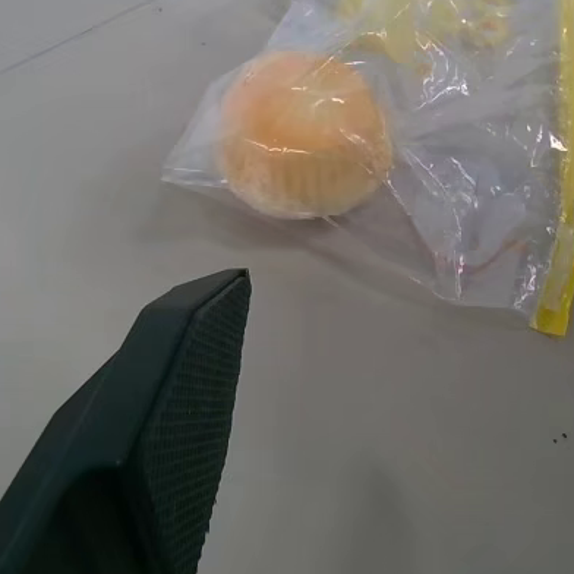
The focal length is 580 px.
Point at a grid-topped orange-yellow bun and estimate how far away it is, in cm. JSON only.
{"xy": [305, 151], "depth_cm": 18.1}
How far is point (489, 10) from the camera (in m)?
0.246
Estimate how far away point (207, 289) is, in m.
0.087
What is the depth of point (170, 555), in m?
0.063
